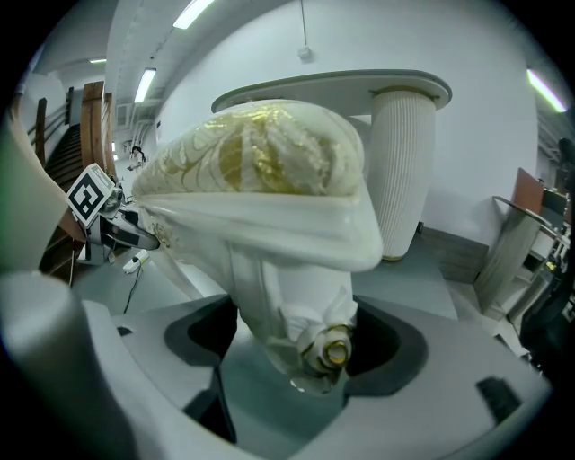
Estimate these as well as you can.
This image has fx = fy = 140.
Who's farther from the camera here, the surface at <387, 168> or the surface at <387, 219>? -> The surface at <387, 219>.
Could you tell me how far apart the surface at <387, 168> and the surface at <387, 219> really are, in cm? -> ~21.1 cm.
